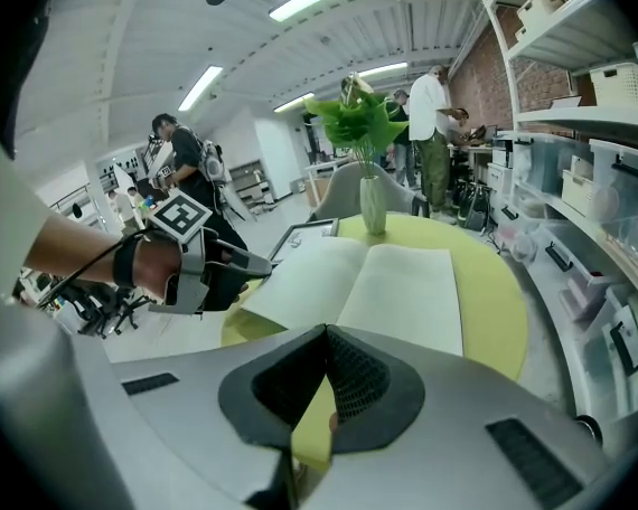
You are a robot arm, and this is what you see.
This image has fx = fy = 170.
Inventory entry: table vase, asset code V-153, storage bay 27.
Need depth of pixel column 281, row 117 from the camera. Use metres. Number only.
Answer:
3.95
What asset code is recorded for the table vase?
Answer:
The recorded asset code is V-153.
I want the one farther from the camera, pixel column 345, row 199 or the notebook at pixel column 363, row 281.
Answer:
pixel column 345, row 199
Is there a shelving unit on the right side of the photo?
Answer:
Yes, there is.
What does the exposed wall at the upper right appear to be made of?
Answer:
The wall appears to be made of reddish brick.
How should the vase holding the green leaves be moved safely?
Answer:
It should be gripped gently around its body and kept upright so that it does not tip over.
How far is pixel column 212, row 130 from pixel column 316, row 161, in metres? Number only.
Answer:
3.70
